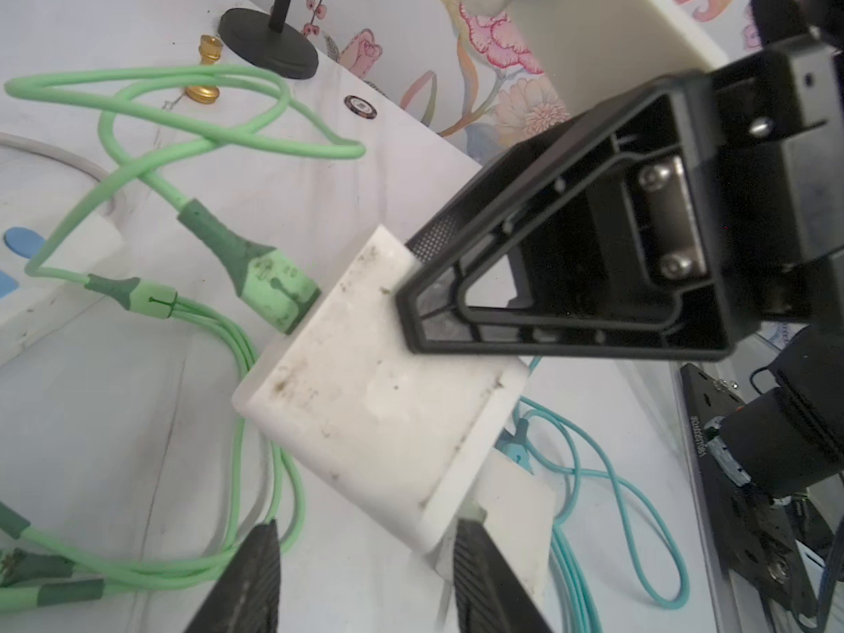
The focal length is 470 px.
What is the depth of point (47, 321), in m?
0.20
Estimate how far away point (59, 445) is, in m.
0.18
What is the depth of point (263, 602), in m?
0.08
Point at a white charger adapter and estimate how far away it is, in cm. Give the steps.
Pixel: (359, 376)
Opposite edges: (307, 316), (484, 460)
Span in pixels = sqrt((484 - 307)^2 + (460 - 316)^2) = 228 px
True span ≈ 5.2 cm
Distance = focal length * true span / span in pixels = 470 * 5.2 / 228 = 10.7 cm
